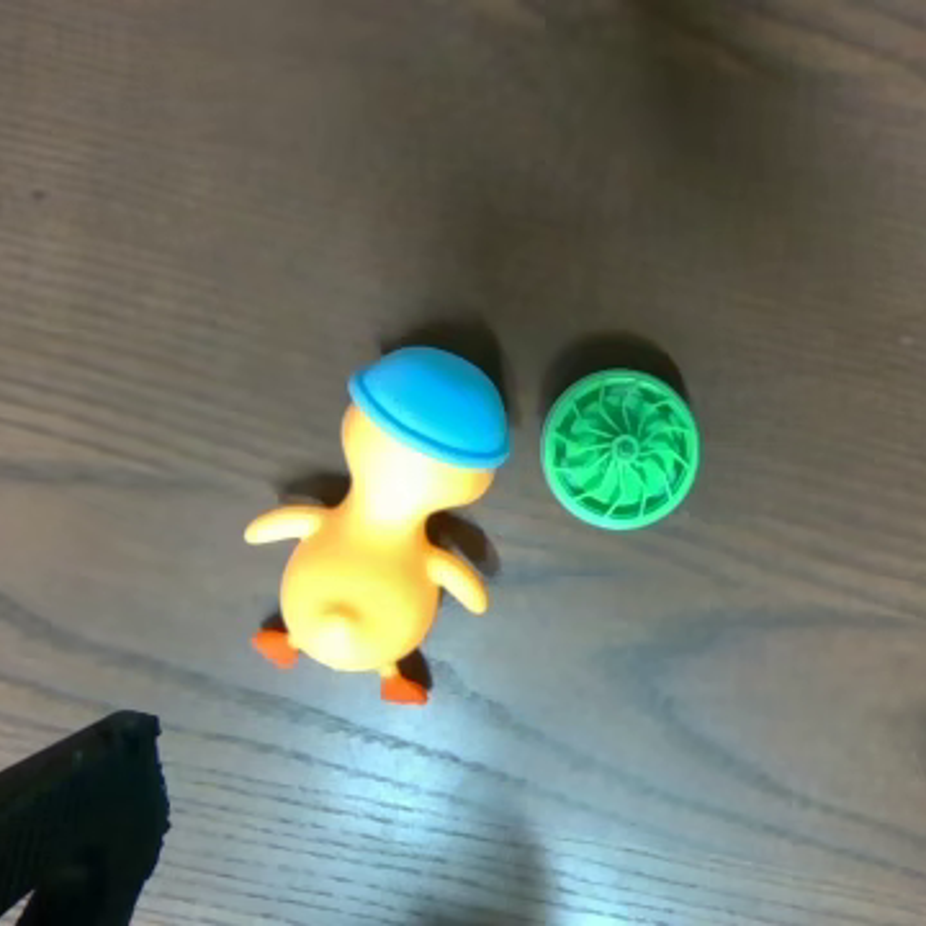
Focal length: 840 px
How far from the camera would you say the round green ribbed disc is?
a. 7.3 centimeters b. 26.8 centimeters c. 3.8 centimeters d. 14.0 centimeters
b
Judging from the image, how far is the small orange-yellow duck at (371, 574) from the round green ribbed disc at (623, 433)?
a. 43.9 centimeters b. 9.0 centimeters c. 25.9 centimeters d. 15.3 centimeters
b
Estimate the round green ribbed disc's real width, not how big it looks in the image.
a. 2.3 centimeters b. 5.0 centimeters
b
